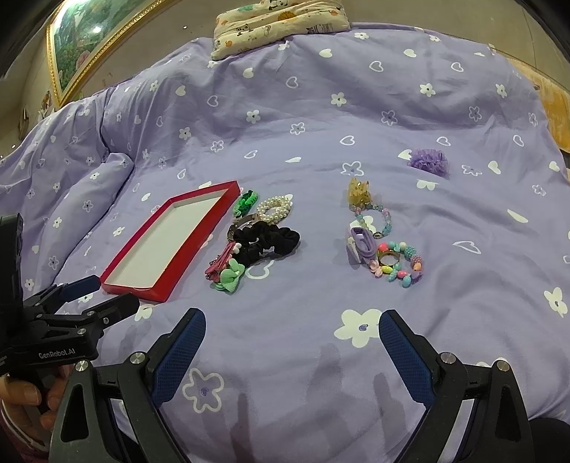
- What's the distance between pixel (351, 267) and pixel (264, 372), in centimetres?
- 13.7cm
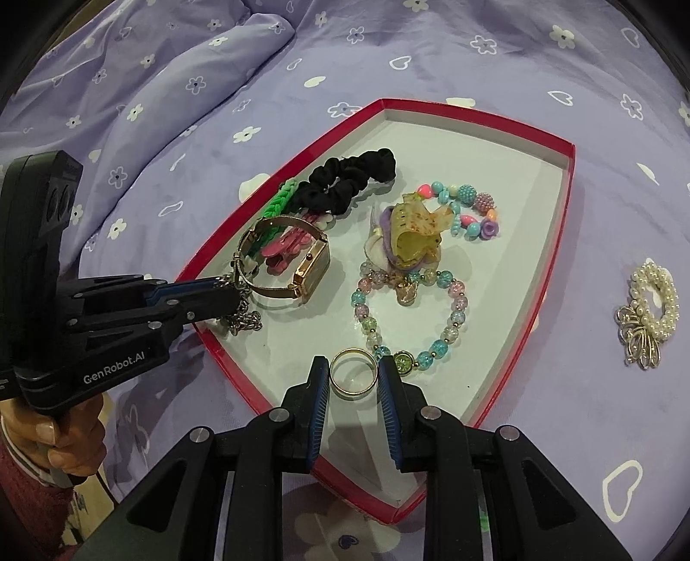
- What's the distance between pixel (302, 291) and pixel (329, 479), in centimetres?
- 10.3cm
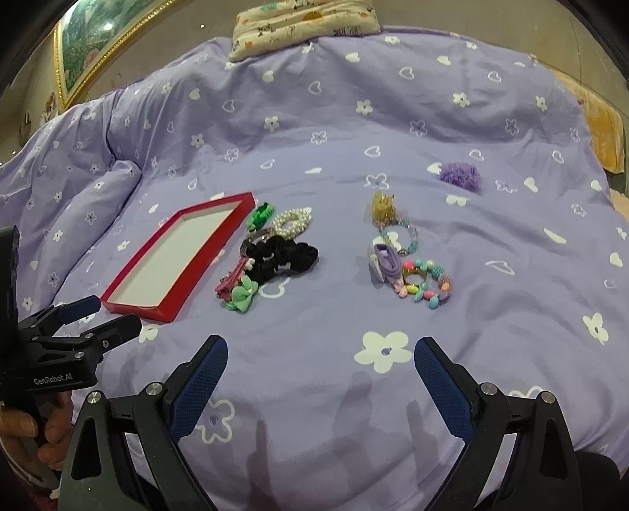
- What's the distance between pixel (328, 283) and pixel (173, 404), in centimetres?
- 19.9cm
